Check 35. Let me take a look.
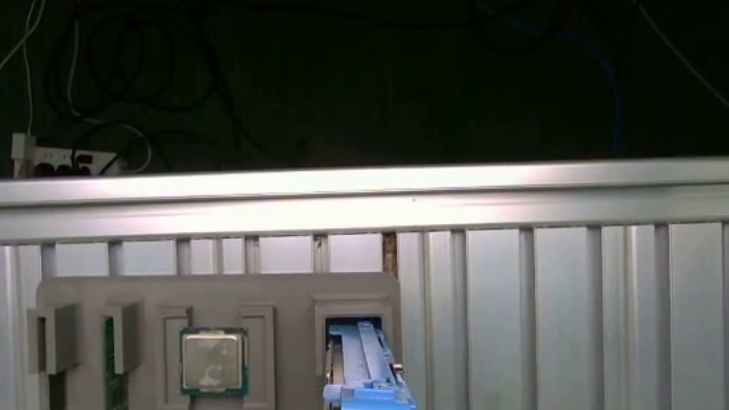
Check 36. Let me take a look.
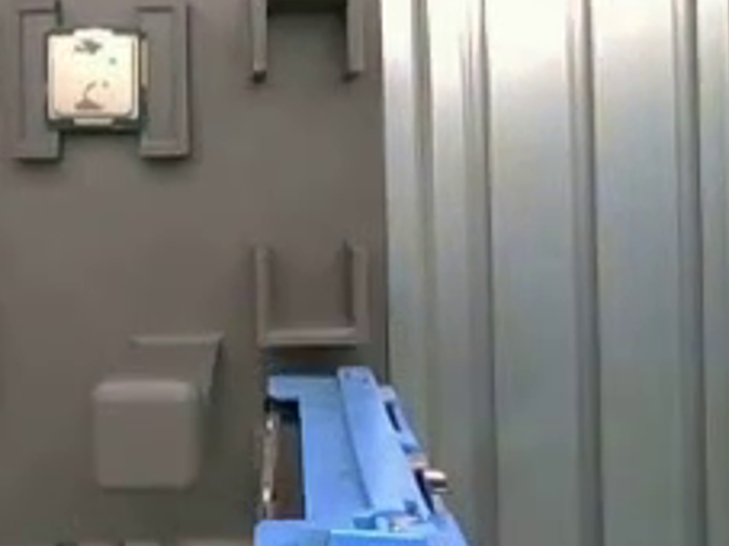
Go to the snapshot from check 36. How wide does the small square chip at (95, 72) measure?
That'd be about 3.4 cm.
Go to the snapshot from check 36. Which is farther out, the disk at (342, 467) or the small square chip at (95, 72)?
The more distant is the small square chip.
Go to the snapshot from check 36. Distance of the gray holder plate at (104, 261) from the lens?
The depth is 47.0 cm.
